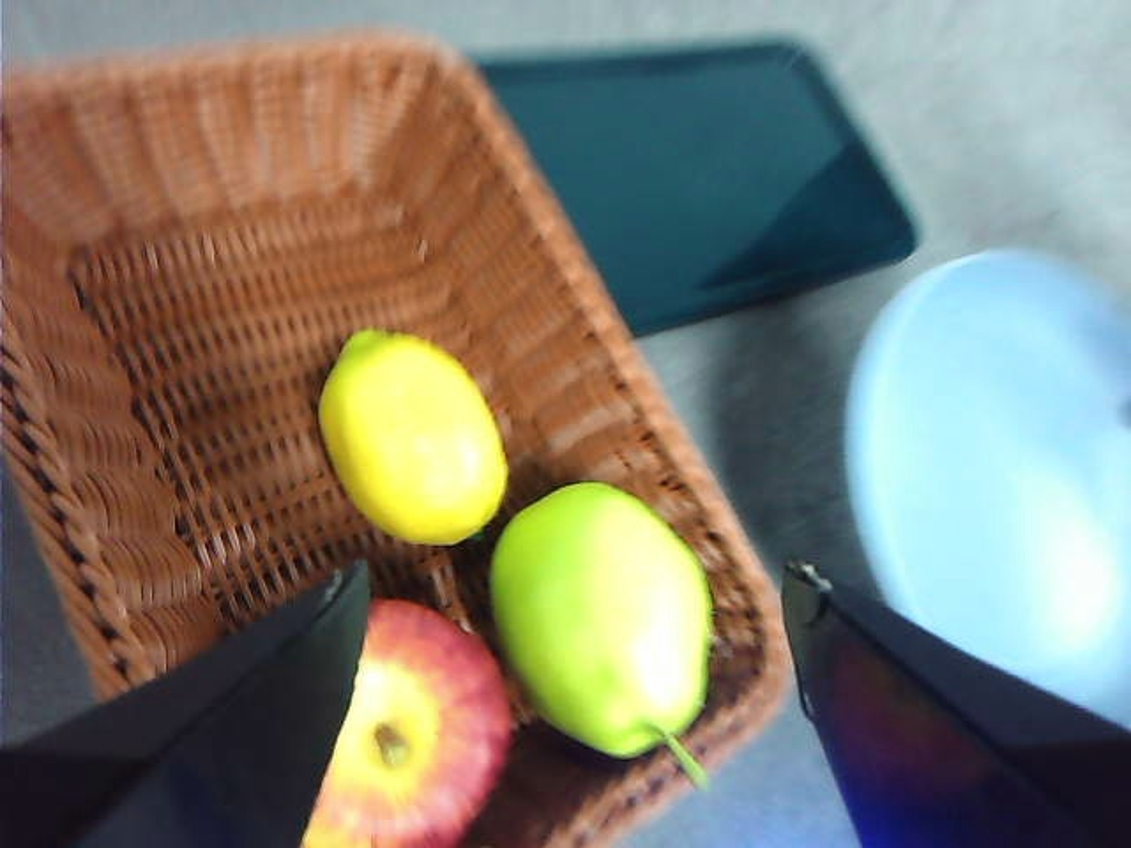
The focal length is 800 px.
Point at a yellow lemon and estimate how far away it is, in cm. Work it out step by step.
Pixel: (410, 437)
Opposite edges: (358, 333), (462, 540)
Apparent size = sqrt((462 - 358)^2 + (540 - 333)^2) = 232 px
Physical size ≈ 7.8 cm
Distance = focal length * physical size / apparent size = 800 * 7.8 / 232 = 26.9 cm
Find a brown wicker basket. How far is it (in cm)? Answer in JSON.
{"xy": [161, 248], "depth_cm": 30.1}
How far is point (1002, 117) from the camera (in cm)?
57.3
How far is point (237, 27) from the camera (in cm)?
36.3
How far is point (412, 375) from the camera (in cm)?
26.2
